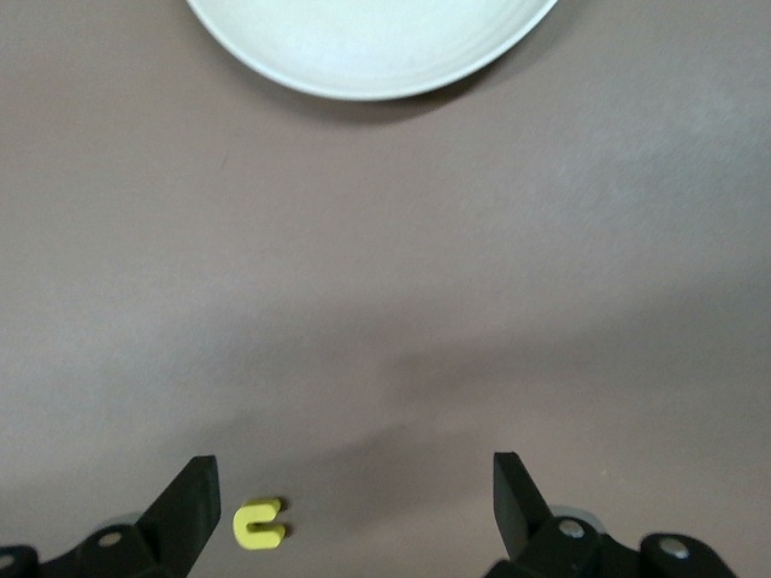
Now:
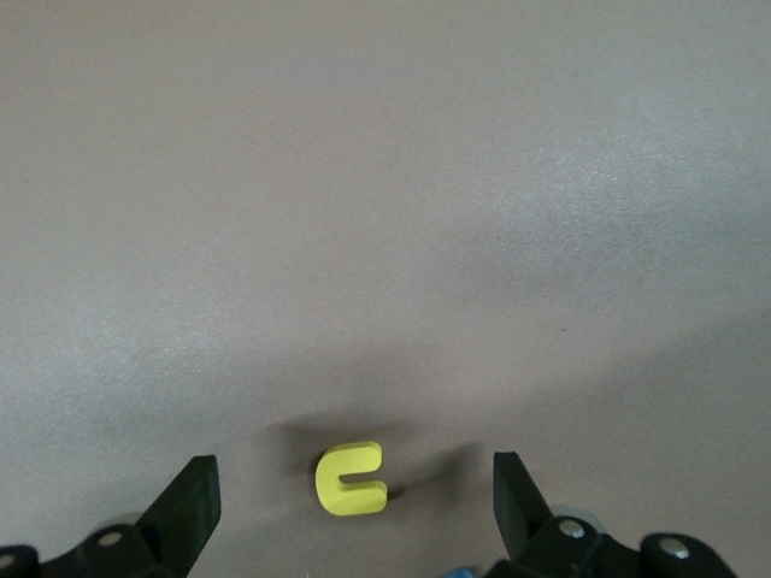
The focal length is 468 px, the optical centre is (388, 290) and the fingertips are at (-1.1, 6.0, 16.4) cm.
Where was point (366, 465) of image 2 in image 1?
[265, 517]
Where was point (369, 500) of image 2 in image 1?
[269, 539]
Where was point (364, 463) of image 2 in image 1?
[264, 515]
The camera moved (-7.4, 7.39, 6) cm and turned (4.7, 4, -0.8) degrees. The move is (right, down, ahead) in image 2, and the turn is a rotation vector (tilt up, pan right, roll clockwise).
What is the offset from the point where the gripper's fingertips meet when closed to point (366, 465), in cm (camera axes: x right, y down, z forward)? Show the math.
In image 1: (265, 517)
Lens distortion: small
Without the rotation = (265, 517) rotated by (-4.7, -4, 0.8) degrees = (219, 570)
Disparity in x = 219 - 366 = -147 px
Pixels from centre = 219 - 388 = -169 px
Depth = (focal length · move right - pixels from centre · move ahead) / disparity = (468 · (-7.4) - (-169) · 6) / (-147) = (-3463.2 - (-1014)) / (-147) = -2449.2 / (-147) = 16.7 cm
Right of the camera = (x - centre x) · depth / focal length = (366 - 388) · 16.7 / 468 = -0.8 cm
Down from the camera = (y - centre y) · depth / focal length = (465 - 290) · 16.7 / 468 = 6.2 cm
From the fingertips = (right, down, depth) - fingertips = (-0.8, 6.2, 16.7) - (-1.1, 6.0, 16.4) = (0.3, 0.2, 0.3) cm
Would closing now pinch that exact spot? yes
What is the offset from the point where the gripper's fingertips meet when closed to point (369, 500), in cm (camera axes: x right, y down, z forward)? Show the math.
In image 1: (269, 539)
Lens distortion: small
Without the rotation = (269, 539) rotated by (-4.7, -4, 0.8) degrees = (223, 595)
Disparity in x = 223 - 369 = -146 px
Pixels from centre = 223 - 388 = -165 px
Depth = (focal length · move right - pixels from centre · move ahead) / disparity = (468 · (-7.4) - (-165) · 6) / (-146) = (-3463.2 - (-990)) / (-146) = -2473.2 / (-146) = 16.9 cm
Right of the camera = (x - centre x) · depth / focal length = (369 - 388) · 16.9 / 468 = -0.7 cm
Down from the camera = (y - centre y) · depth / focal length = (500 - 290) · 16.9 / 468 = 7.6 cm
From the fingertips = (right, down, depth) - fingertips = (-0.7, 7.6, 16.9) - (-1.1, 6.0, 16.4) = (0.4, 1.6, 0.5) cm
Would closing now pinch that exact spot? maybe
